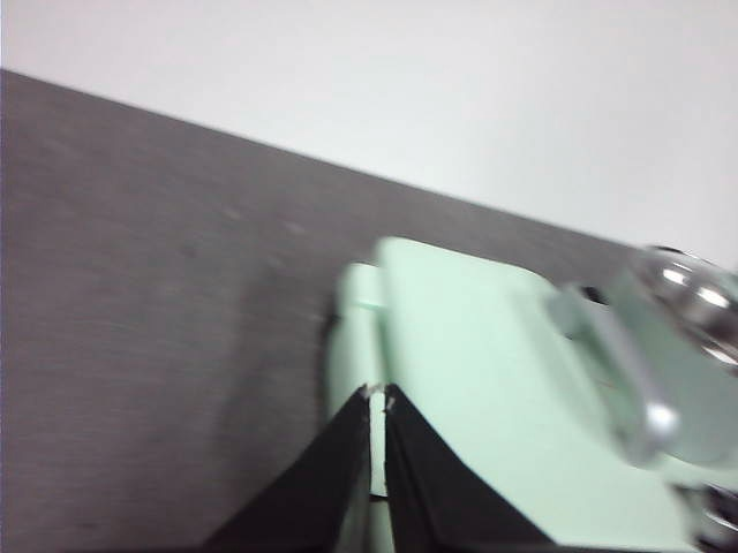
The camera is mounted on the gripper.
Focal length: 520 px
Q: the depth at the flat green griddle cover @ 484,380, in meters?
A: 0.318 m
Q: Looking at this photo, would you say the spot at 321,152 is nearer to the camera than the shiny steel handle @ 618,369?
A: No
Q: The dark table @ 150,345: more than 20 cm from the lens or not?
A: Yes
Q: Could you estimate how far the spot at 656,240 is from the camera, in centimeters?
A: 88.6 cm
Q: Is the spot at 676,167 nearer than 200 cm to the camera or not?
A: Yes
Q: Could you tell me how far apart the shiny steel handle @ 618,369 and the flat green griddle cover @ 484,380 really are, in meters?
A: 0.086 m
